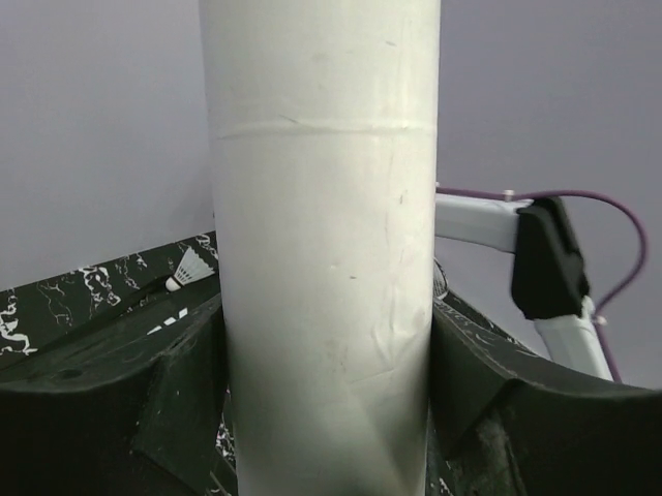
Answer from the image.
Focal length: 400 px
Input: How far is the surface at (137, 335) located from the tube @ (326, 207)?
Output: around 61.2 cm
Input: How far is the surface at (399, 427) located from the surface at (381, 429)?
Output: around 0.7 cm
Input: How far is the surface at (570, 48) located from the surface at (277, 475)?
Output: around 80.5 cm
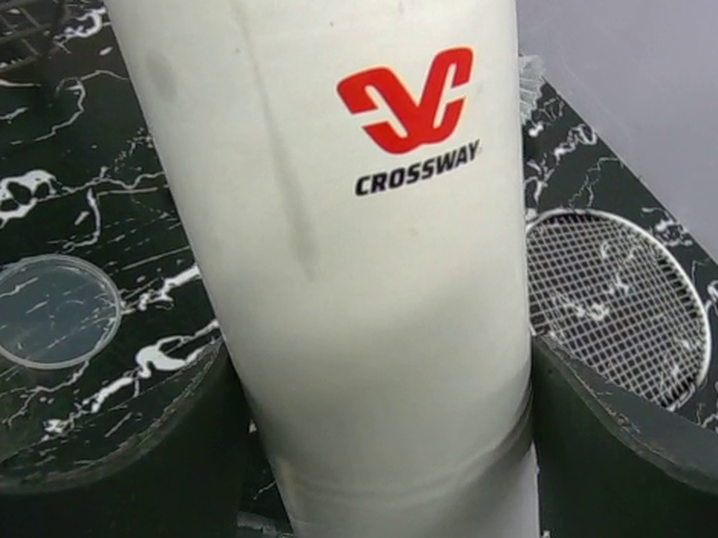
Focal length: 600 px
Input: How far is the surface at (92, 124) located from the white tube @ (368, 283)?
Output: around 37.4 cm
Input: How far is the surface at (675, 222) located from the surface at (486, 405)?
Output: around 61.8 cm
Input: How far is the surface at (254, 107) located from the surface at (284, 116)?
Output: around 0.4 cm
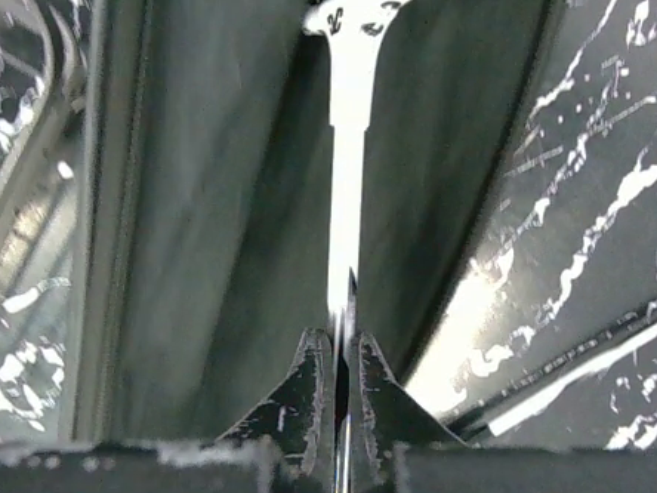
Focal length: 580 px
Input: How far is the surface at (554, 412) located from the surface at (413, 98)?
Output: around 20.2 cm
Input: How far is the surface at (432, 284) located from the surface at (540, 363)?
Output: around 8.3 cm
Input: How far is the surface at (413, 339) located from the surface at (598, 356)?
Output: around 11.1 cm
